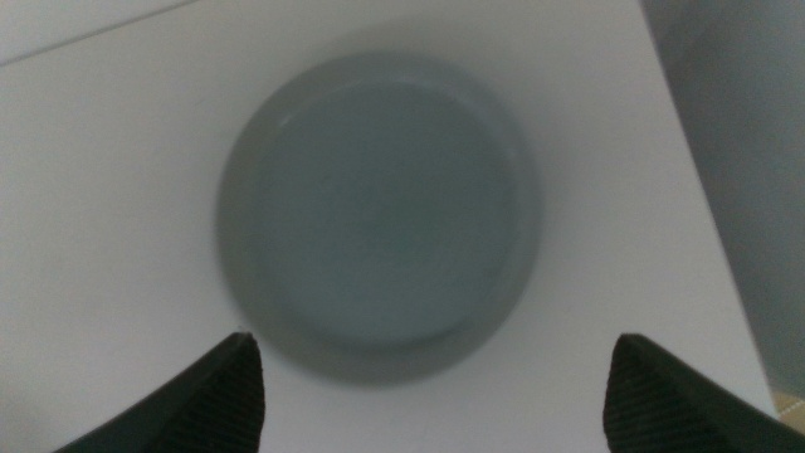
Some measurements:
**Question:** With the gripper opened to 5 inches, will the light grey bowl at (379, 203) fit between the fingers?
**Answer:** no

**Question:** camera to the light grey bowl at (379, 203) distance pls
**Answer:** 12.8 inches

